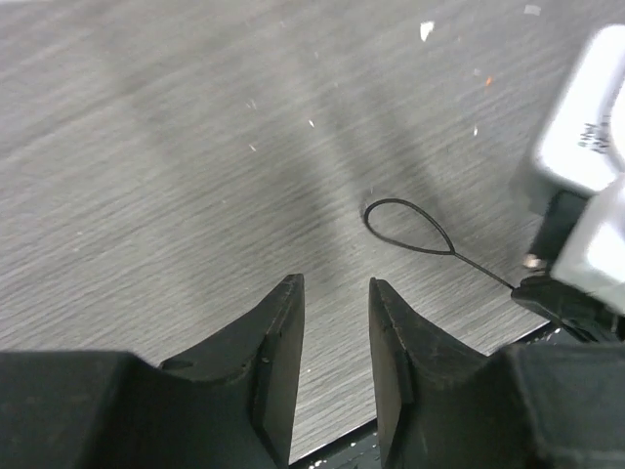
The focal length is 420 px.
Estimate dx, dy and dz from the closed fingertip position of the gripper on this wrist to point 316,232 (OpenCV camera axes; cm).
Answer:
(-0.5, -2.0, 8.9)

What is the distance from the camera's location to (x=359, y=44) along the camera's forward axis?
0.229 metres

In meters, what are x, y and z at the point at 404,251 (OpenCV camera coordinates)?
(0.054, 0.010, 0.242)

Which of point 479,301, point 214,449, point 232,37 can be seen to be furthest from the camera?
point 479,301

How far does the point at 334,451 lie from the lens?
25.2 cm

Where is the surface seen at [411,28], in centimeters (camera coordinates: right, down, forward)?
(5.5, -11.4, 23.0)

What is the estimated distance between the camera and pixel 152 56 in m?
0.223

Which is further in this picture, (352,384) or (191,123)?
(352,384)

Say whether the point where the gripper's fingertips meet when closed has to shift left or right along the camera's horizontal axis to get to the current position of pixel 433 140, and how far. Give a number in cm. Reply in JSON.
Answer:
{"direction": "right", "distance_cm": 6.1}

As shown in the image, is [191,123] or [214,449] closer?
[214,449]

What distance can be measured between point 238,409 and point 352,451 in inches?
8.56

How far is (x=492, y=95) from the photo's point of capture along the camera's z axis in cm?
23.6

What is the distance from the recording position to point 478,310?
249 millimetres

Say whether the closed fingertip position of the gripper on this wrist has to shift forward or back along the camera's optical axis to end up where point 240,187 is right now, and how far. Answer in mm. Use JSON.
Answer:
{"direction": "forward", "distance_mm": 84}

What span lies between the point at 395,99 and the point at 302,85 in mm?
52

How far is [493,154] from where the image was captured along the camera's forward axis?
24.0cm

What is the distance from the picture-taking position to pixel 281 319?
10.5cm

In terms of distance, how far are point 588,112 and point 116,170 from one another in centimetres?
21.6

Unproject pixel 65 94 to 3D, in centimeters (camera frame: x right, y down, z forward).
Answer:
(-12.5, -7.1, 22.3)

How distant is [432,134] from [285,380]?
0.172 meters

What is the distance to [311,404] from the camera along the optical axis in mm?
248

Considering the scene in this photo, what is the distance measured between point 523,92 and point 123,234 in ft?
0.782

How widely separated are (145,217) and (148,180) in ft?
0.065

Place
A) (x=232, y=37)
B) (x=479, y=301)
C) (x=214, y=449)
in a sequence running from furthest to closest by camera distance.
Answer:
(x=479, y=301), (x=232, y=37), (x=214, y=449)

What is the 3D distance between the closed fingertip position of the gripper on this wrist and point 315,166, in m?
0.102

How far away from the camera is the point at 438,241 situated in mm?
243

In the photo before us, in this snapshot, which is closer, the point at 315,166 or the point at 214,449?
the point at 214,449
